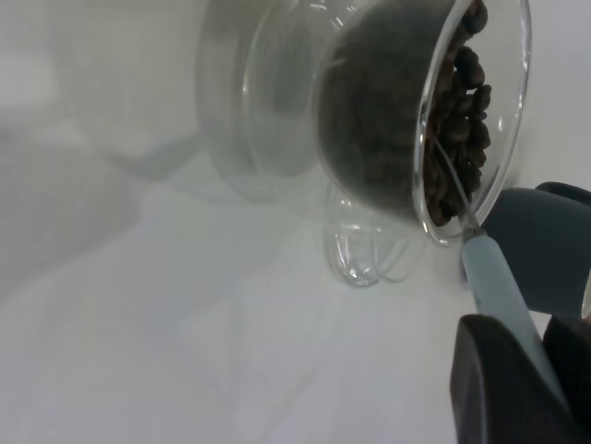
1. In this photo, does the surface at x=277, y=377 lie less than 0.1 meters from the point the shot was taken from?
nope
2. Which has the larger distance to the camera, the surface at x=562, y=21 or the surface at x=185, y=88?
The farther one is the surface at x=562, y=21.
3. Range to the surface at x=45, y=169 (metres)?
I'd estimate 0.165 meters.
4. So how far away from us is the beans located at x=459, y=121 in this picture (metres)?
0.191 meters, roughly.
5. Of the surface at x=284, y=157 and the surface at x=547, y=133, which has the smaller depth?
It looks like the surface at x=284, y=157 is nearer.
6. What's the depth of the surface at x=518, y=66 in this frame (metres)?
The surface at x=518, y=66 sits about 0.218 meters away.
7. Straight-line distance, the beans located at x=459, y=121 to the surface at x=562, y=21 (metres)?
They're about 0.420 meters apart.
